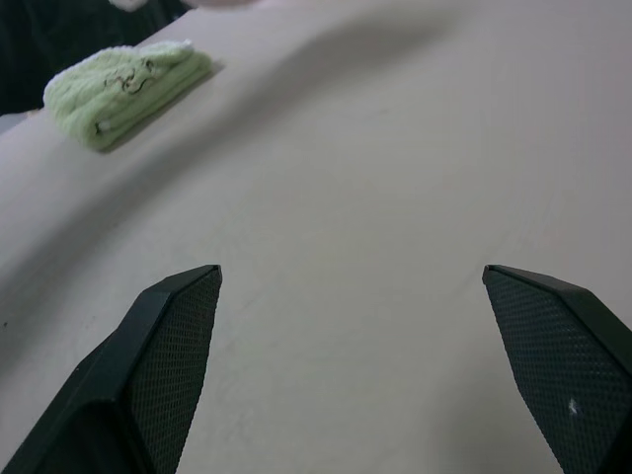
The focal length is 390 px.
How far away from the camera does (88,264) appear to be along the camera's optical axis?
263 mm

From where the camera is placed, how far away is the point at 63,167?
15.57 inches

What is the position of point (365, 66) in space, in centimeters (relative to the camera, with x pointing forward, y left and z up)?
(33.5, -4.7, 14.7)

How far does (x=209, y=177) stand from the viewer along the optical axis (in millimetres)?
289

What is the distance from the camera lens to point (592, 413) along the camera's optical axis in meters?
0.064

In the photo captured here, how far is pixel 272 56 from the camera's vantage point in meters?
0.422

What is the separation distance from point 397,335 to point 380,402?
2.9cm

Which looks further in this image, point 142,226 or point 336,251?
point 142,226

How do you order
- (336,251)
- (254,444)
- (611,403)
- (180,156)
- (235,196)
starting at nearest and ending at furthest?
(611,403), (254,444), (336,251), (235,196), (180,156)

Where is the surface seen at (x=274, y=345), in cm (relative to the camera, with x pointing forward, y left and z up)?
(17.6, 1.7, -4.9)

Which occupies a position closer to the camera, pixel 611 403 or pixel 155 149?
pixel 611 403

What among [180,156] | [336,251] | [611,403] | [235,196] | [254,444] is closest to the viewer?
[611,403]

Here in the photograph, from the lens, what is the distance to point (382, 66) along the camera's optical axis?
0.326 meters

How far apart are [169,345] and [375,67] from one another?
0.318m

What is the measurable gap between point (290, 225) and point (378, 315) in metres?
0.081

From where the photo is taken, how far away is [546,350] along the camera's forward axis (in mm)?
76

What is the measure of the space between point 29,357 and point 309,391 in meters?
0.175

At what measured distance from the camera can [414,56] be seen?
321 millimetres

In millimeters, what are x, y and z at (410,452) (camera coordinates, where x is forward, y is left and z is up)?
(116, -30, -65)

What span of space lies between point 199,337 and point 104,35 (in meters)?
0.974

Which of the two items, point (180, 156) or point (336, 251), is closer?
point (336, 251)

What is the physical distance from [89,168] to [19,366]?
214mm

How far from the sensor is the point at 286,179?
259 mm
